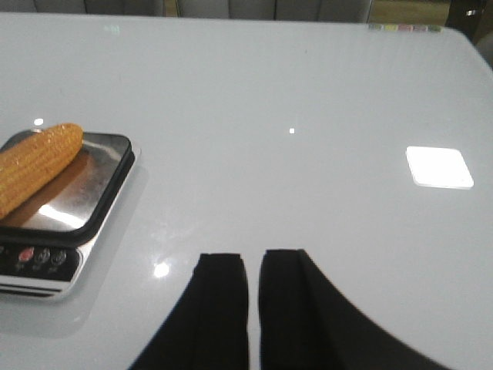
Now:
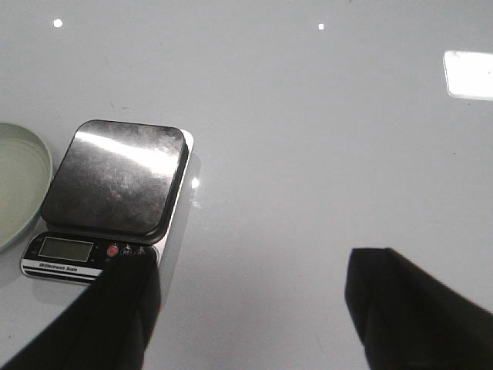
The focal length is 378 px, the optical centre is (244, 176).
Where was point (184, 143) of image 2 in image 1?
[129, 150]
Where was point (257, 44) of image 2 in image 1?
[218, 79]
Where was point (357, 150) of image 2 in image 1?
[317, 164]
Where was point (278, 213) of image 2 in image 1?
[231, 222]
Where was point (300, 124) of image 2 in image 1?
[258, 142]
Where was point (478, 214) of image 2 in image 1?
[451, 222]
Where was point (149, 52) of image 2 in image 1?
[107, 83]
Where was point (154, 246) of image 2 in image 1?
[78, 249]
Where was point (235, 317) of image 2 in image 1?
hidden
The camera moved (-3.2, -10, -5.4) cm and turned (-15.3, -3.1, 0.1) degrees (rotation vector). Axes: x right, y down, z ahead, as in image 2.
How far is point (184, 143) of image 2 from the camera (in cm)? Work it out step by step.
In image 1: (129, 150)
Lens distortion: small
Corrected for the turn = (129, 150) rotated by (15.3, 3.1, -0.1) degrees = (145, 46)
Shift in y = 46 - 143 = -97 px
Pixels from centre = 46 - 176 = -130 px
Depth = (focal length × move down - pixels from centre × move ahead) / shift = (378 × (-10) - (-130) × (-5.4)) / (-97) = (-3780 - 702) / (-97) = -4482 / (-97) = 46.2 cm
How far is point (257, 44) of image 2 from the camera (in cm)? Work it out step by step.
In image 1: (218, 79)
Lens distortion: small
Corrected for the turn = (218, 79) rotated by (15.3, 3.1, -0.1) degrees = (237, -39)
Shift in y = -39 - 44 = -83 px
Pixels from centre = -39 - 176 = -215 px
Depth = (focal length × move down - pixels from centre × move ahead) / shift = (378 × (-10) - (-215) × (-5.4)) / (-83) = (-3780 - 1161) / (-83) = -4941 / (-83) = 59.5 cm
